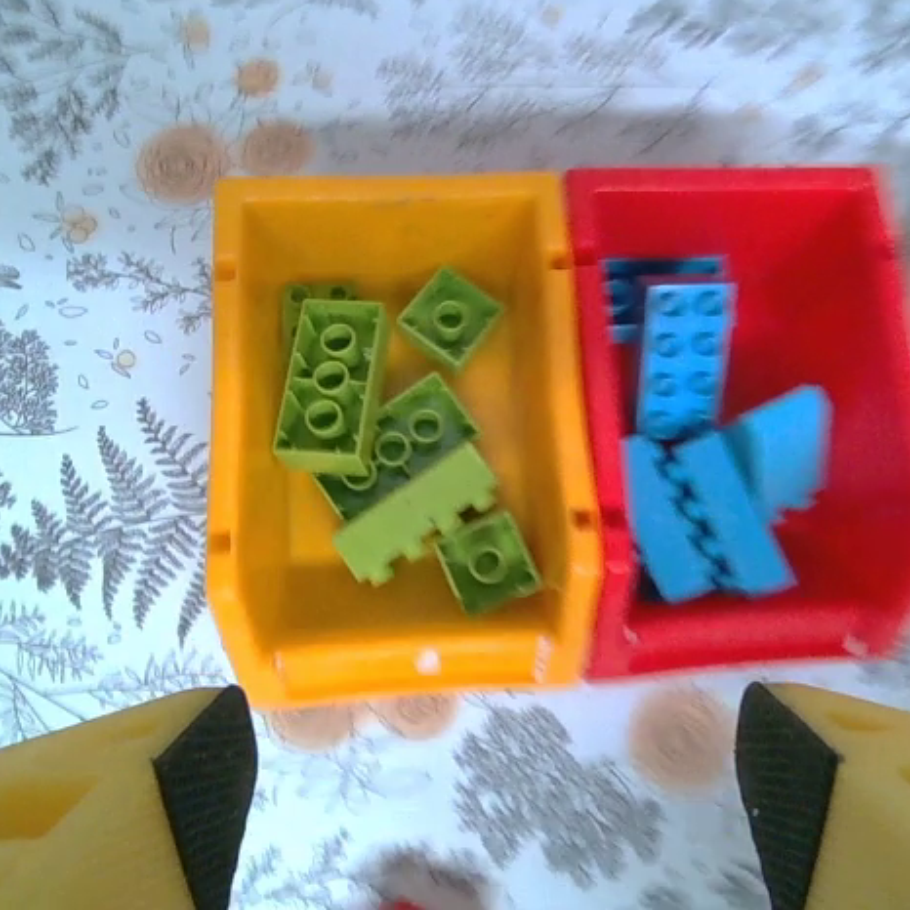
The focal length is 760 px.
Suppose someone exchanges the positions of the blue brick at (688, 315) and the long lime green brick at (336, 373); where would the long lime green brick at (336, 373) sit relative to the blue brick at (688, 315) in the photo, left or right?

right

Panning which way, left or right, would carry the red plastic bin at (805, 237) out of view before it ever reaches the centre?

left

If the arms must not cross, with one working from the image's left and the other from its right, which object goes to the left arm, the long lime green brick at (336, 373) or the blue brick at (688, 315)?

the long lime green brick

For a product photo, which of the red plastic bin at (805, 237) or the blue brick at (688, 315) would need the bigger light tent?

the red plastic bin

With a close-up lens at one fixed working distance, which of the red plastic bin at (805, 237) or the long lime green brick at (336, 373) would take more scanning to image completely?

the red plastic bin

